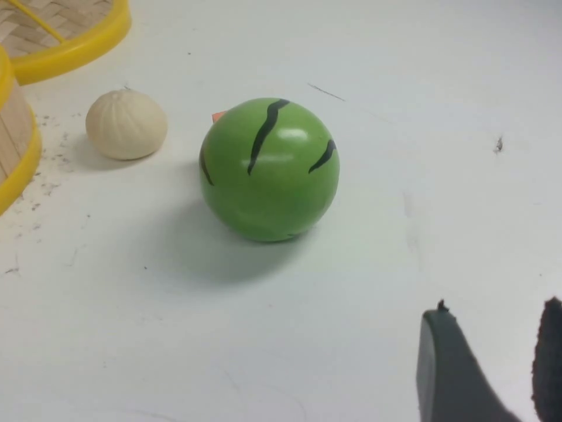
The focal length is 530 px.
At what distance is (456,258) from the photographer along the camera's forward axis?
281 millimetres

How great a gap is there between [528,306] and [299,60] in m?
0.289

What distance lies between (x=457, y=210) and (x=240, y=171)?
0.446 ft

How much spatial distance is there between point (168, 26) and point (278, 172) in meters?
0.340

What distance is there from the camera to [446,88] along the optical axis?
0.410m

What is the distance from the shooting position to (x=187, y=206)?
325 millimetres

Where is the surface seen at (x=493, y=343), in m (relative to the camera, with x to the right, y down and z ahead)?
(0.097, 0.061, 0.242)

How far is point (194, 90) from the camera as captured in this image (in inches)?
16.97

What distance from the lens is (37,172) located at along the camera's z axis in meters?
0.361

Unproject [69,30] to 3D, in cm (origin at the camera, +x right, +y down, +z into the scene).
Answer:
(-18.6, -15.9, 47.6)

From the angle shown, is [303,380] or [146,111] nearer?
[303,380]

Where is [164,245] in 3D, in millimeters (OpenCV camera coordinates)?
(-66, 20, 301)

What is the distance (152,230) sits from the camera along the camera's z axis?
1.023 ft

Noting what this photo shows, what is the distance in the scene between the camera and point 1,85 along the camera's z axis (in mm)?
328

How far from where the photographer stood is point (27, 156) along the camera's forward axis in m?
0.351

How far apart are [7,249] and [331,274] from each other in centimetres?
18.6

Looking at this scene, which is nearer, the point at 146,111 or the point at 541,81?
the point at 146,111

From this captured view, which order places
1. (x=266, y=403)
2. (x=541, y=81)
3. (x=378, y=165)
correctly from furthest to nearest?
1. (x=541, y=81)
2. (x=378, y=165)
3. (x=266, y=403)

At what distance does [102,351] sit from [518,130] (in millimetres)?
297

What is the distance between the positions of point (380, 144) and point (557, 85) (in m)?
0.155

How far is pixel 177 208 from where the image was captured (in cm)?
32.4

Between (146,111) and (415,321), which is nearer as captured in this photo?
(415,321)

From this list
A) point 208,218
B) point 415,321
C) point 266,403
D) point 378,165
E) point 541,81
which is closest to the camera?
point 266,403
